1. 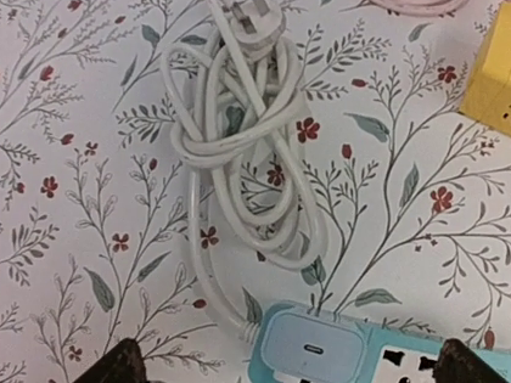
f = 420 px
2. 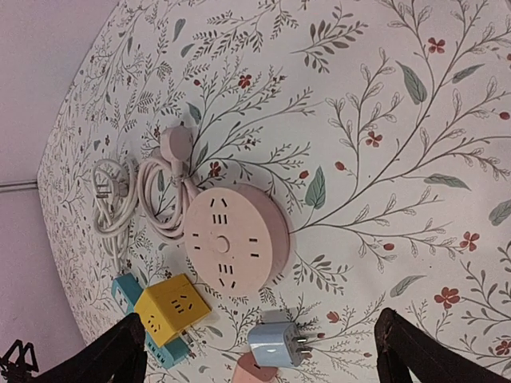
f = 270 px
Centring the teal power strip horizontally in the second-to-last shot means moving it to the left.
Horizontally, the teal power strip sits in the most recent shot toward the left.
